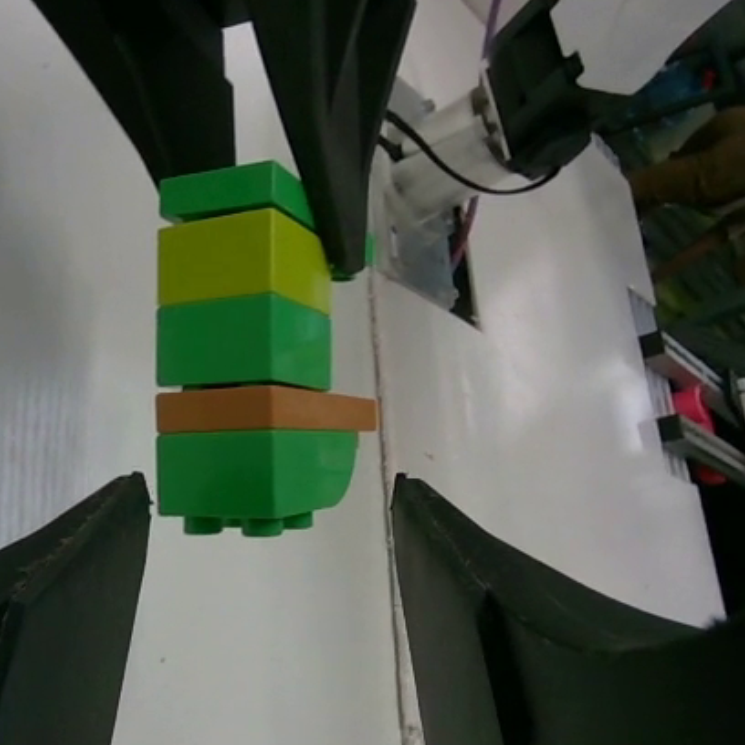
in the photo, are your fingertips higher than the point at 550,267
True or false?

False

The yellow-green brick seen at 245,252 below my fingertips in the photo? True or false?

False

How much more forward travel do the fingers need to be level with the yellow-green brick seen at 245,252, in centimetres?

Approx. 4.7 centimetres

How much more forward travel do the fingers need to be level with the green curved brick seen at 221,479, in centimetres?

Approx. 0.9 centimetres

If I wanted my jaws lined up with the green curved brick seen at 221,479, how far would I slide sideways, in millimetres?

10 millimetres left

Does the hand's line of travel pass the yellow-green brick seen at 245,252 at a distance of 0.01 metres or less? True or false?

False

